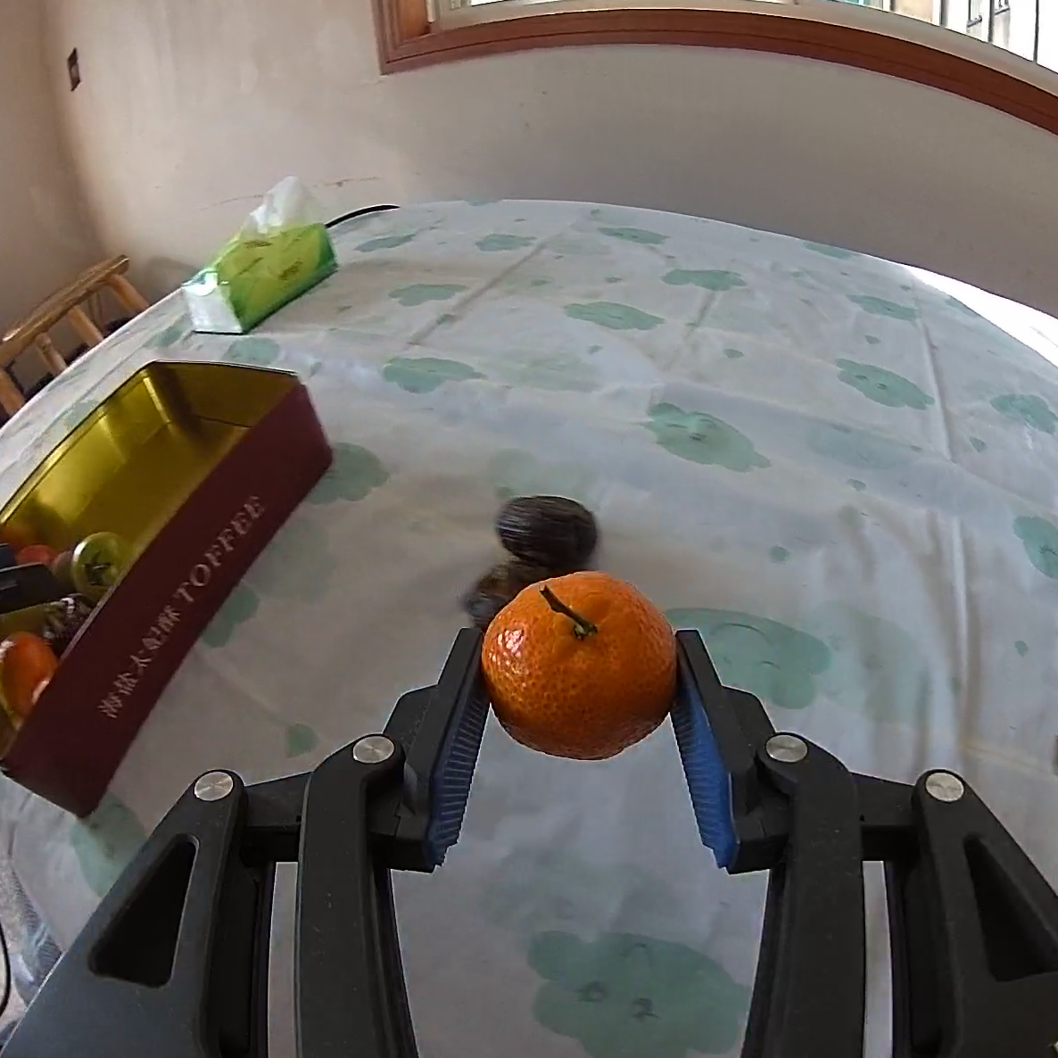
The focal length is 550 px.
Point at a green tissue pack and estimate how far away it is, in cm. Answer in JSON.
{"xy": [276, 258], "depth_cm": 40.8}
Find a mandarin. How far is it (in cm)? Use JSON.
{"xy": [578, 657], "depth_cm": 9.6}
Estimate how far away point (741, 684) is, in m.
0.18
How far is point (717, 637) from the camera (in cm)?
19.0
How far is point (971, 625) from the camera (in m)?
0.18
